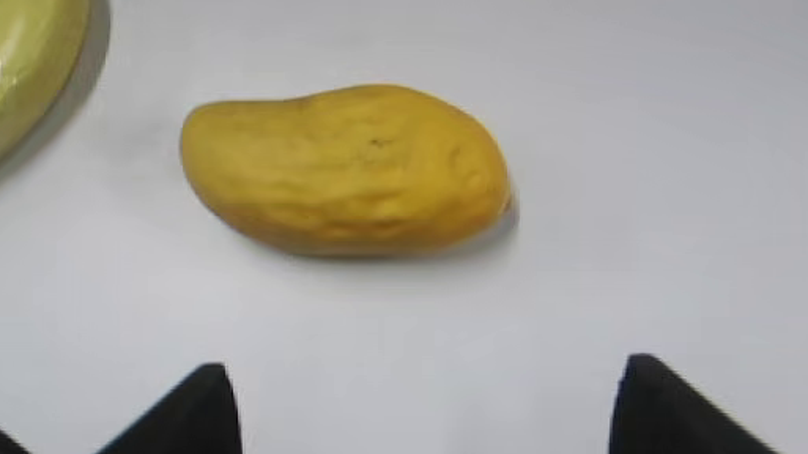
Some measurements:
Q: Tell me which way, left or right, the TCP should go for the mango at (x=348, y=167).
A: left
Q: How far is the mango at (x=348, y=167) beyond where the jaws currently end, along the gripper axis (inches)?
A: 5.6
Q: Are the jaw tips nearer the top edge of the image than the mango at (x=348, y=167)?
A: no
